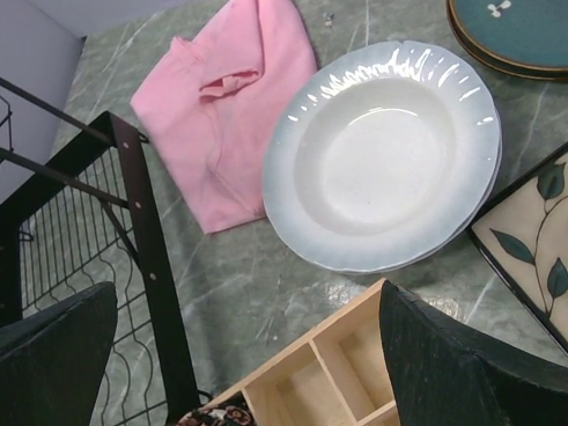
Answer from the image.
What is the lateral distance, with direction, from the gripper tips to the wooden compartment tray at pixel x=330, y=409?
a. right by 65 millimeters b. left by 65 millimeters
a
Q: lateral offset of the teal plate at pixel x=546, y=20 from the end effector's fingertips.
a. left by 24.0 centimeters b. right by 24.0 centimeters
b
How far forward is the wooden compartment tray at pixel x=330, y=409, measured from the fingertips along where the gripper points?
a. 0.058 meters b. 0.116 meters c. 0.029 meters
a
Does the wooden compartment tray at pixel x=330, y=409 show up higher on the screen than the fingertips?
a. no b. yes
a
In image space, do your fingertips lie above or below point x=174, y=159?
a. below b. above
a
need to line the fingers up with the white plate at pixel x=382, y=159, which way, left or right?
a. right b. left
a
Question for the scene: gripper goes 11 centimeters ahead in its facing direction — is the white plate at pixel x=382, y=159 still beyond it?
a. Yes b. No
a
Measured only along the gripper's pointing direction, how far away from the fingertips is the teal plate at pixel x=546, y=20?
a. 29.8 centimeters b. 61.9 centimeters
a
